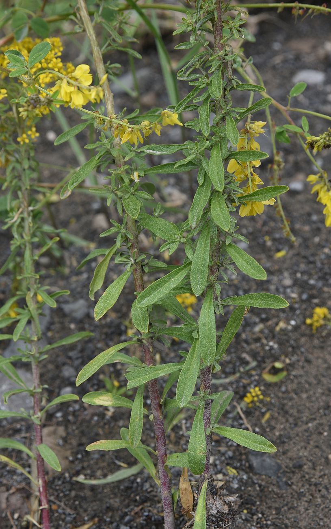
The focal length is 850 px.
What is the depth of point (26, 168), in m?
0.554
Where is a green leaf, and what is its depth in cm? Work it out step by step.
Pixel: (207, 329)
Edges: (207, 365), (208, 288)
Size in pixels = sqrt((208 - 207)^2 + (365 - 288)^2) = 77 px
Physical size ≈ 3.9 cm
Distance from the camera = focal length * physical size / size in pixels = 850 * 3.9 / 77 = 43.1 cm
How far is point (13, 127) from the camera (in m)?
0.565
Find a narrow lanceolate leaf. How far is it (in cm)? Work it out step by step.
Pixel: (200, 262)
Edges: (196, 295), (207, 224)
Size in pixels = sqrt((207 - 196)^2 + (295 - 224)^2) = 72 px
Physical size ≈ 3.6 cm
Distance from the camera = focal length * physical size / size in pixels = 850 * 3.6 / 72 = 42.5 cm
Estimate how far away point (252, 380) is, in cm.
61.6
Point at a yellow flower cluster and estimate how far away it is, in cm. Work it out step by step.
Pixel: (248, 169)
Edges: (248, 123), (250, 215)
Size in pixels = sqrt((250 - 248)^2 + (215 - 123)^2) = 92 px
Physical size ≈ 4.8 cm
Distance from the camera = focal length * physical size / size in pixels = 850 * 4.8 / 92 = 44.3 cm
